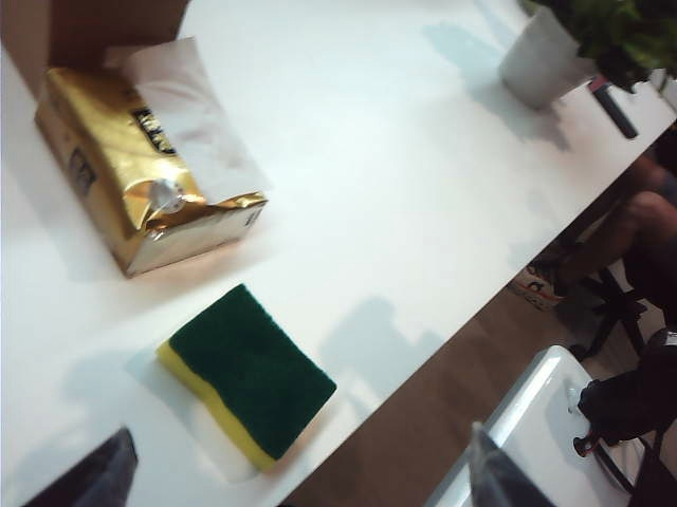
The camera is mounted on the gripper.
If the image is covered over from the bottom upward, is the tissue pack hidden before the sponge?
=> No
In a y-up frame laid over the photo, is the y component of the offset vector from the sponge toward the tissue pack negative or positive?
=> Positive
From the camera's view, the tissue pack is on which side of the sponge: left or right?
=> Left
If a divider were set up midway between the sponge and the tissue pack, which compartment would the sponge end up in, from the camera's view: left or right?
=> Right
